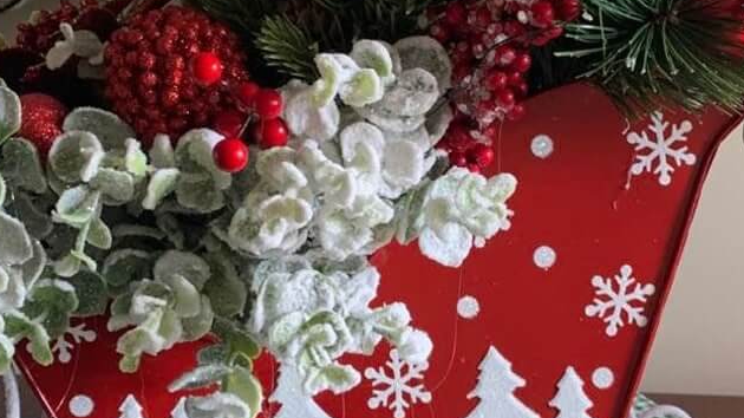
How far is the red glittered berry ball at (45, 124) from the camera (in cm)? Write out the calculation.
Opposite edges: (44, 93), (44, 158)
True size ≈ 2.6 cm
Size in pixels = 158 - 93 = 65 px
Focal length ≈ 1390 px
Depth = focal length · true size / size in pixels = 1390 · 2.6 / 65 = 55.6 cm
